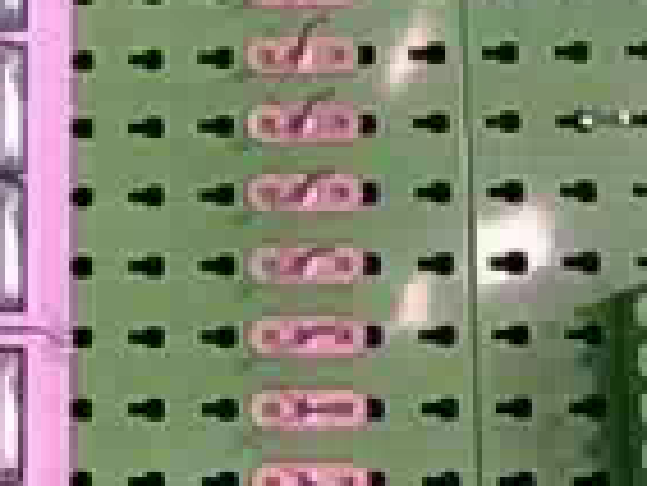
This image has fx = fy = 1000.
1. Find the distance between point (199, 204) and point (144, 336). (Unit: inches) Leave out the unit.
4.1
2. Please determine how far apart point (630, 474) and point (185, 52) are. (Unit: inches) Leave out the unit.
16.3
3. Find the depth of point (630, 474). (Unit: inches) Leave out the unit.
27.2
4. How far does point (406, 469) lie from the point of view of this shot? (Unit: inches) Leave out the unit.
27.0
